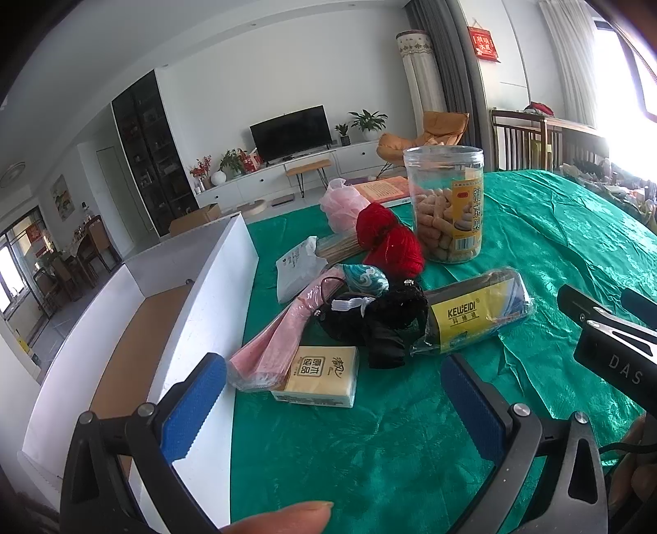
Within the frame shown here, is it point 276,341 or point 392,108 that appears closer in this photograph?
point 276,341

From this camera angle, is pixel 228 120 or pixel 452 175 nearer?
pixel 452 175

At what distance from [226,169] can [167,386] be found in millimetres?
3016

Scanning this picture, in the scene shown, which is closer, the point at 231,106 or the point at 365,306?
the point at 365,306

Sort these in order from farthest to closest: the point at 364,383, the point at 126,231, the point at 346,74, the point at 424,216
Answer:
the point at 126,231 > the point at 346,74 > the point at 424,216 > the point at 364,383

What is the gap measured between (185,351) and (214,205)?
9.287 feet

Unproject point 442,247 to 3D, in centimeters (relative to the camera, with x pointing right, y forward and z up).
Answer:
(14.9, 31.7, 4.8)

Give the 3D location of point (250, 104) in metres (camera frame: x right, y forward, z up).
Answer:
(-0.914, 2.212, 1.993)

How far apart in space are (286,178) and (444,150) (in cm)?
259.1

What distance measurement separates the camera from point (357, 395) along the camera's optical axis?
0.675 ft

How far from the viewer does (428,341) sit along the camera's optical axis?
0.188 metres

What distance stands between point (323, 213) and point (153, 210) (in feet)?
10.526

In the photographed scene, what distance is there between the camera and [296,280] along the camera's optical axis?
316mm

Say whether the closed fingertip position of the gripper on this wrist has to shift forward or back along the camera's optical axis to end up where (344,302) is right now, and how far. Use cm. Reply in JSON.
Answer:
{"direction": "forward", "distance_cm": 10.1}

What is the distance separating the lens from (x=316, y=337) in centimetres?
26.7

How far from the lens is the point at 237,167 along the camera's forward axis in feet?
8.399

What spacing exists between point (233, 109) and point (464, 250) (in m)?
3.000

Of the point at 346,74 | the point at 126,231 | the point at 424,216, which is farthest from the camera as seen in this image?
the point at 126,231

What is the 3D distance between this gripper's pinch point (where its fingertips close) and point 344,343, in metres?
0.119

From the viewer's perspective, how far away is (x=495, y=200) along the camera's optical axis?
0.450 metres

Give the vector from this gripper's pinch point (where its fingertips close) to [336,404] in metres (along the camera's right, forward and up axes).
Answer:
(0.004, 0.065, -0.068)

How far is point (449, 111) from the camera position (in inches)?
81.09

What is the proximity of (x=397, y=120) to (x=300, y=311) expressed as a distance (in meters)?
2.998

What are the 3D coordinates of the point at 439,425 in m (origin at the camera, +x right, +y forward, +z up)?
(0.085, 0.164, -0.112)

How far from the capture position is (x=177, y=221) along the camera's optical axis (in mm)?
2442

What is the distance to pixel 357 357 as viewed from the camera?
8.43 inches

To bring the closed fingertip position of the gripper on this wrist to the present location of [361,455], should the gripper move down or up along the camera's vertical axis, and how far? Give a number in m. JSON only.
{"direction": "down", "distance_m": 0.097}
